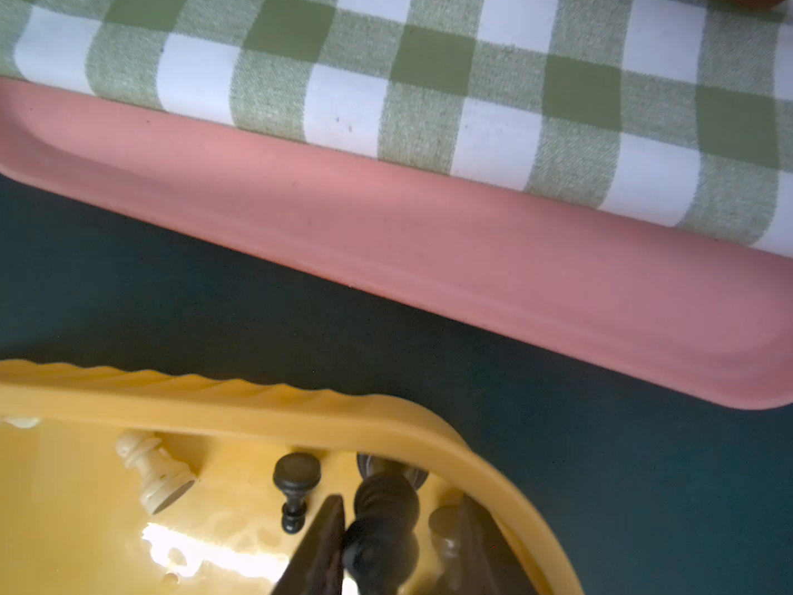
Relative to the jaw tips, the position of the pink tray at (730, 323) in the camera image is higher.
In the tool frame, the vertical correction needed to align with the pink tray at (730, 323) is 1.1 inches up.
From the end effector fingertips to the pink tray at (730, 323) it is 4.9 inches.
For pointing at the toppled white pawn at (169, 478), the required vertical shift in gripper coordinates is down.
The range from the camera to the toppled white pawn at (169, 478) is 5.1 inches.
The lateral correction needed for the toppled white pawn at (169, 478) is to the left.
